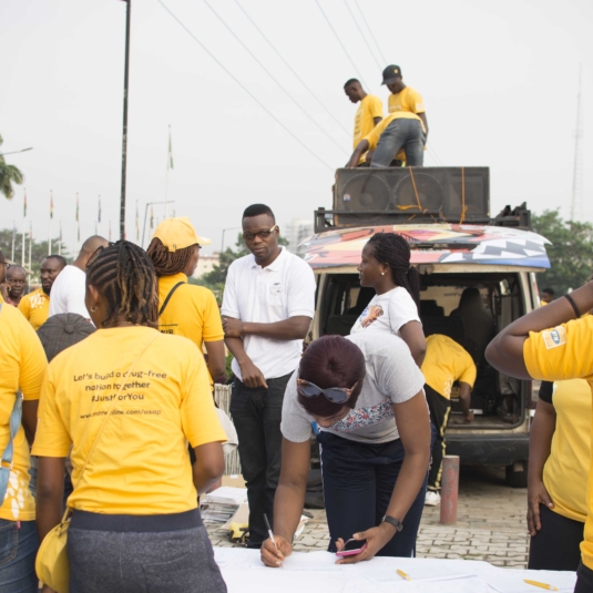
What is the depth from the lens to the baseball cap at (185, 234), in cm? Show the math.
Edges: (153, 234), (211, 241)
Actual span across the line of sight: about 22.2 cm
Span in pixels = sqrt((211 - 153)^2 + (241 - 234)^2) = 58 px
Focal length: about 1100 px
Depth = focal length * actual span / span in pixels = 1100 * 22.2 / 58 = 421.0 cm
